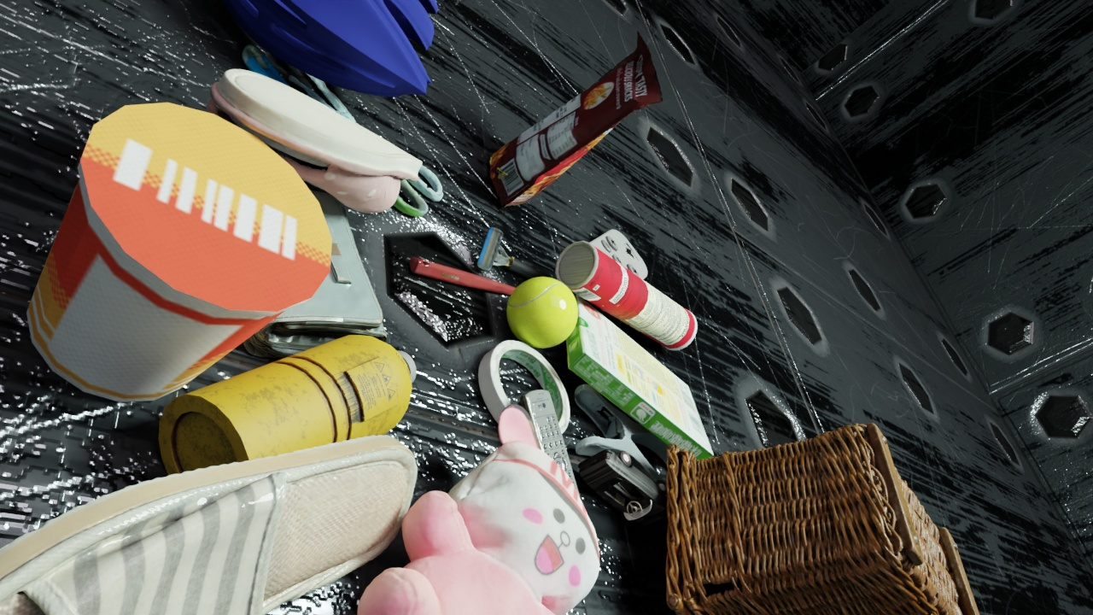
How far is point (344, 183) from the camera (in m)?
0.66
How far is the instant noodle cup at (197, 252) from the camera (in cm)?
41.6
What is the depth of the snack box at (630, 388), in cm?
77.4
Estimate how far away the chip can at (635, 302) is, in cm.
84.2
